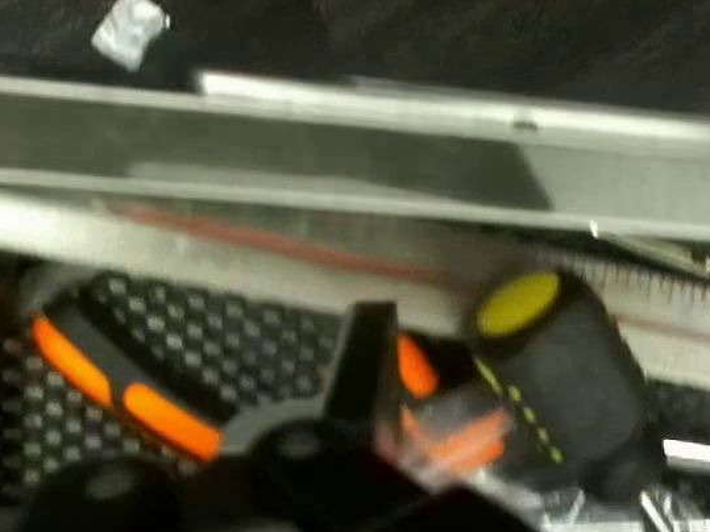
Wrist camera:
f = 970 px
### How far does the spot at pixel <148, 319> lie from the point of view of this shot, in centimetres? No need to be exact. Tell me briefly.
The distance from the camera to the spot at pixel <148, 319> is 26 cm.

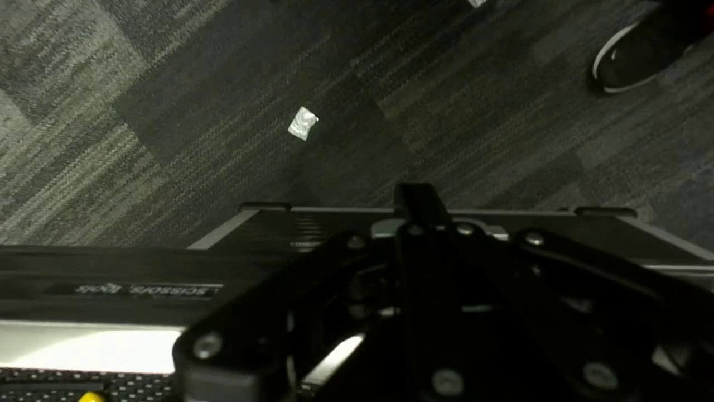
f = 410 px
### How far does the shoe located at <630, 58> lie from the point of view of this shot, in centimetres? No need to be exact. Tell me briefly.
The distance from the camera to the shoe located at <630, 58> is 86 cm.

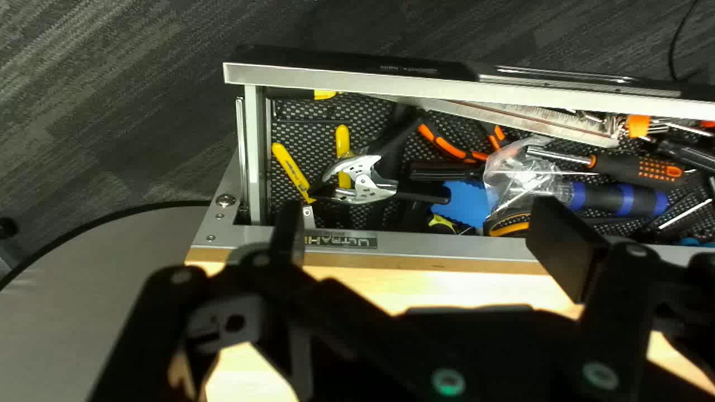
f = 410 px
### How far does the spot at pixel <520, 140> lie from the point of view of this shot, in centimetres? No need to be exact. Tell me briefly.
The distance from the camera to the spot at pixel <520, 140> is 47 cm.

